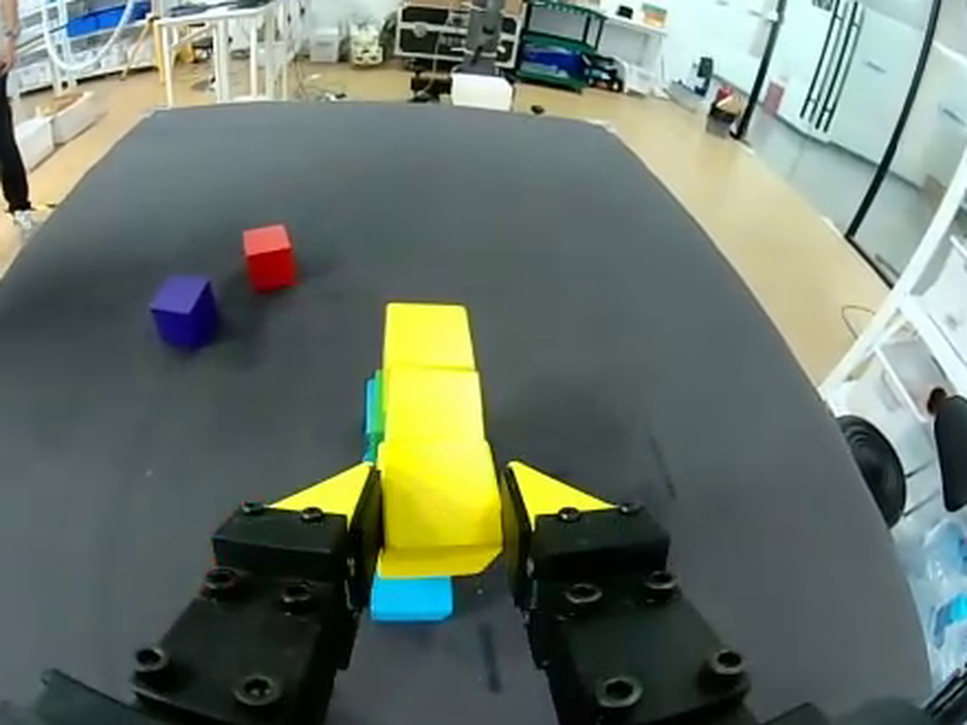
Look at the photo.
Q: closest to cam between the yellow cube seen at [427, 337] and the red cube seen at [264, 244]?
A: the yellow cube
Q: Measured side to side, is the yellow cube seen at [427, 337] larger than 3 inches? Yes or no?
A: no
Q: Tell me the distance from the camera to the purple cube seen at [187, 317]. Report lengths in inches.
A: about 9.2 inches
